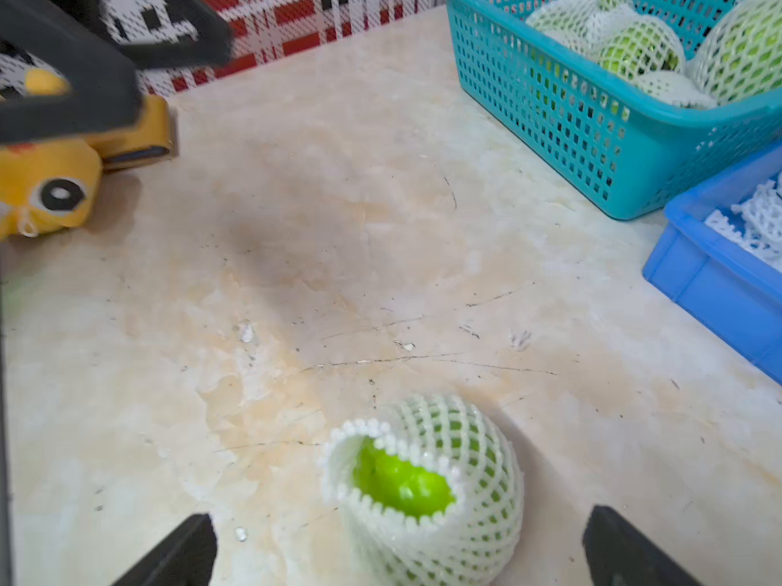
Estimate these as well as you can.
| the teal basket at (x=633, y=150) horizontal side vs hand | right |
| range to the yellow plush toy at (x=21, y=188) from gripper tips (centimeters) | 39 |
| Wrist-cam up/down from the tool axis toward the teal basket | up |
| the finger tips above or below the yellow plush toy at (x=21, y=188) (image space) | below |
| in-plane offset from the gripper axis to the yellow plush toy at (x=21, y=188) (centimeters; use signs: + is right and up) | -30, 4 |
